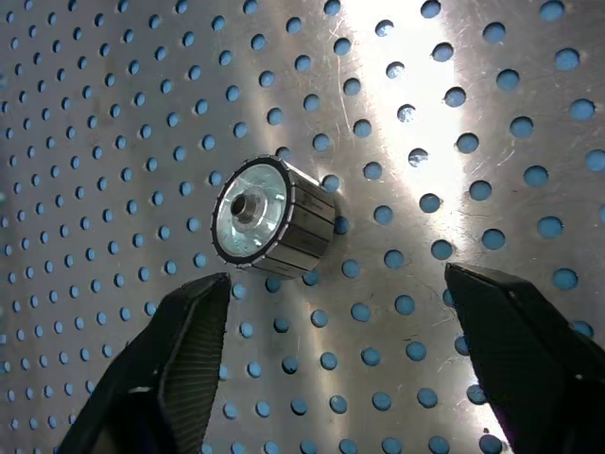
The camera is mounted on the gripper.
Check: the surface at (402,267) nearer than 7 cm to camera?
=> no
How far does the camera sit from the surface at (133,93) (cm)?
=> around 22.9 cm
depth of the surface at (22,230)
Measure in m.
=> around 0.266 m
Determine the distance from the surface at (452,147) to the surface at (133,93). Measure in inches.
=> around 7.5 in
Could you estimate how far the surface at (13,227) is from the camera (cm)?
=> around 27.0 cm
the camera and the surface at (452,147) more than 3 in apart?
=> yes
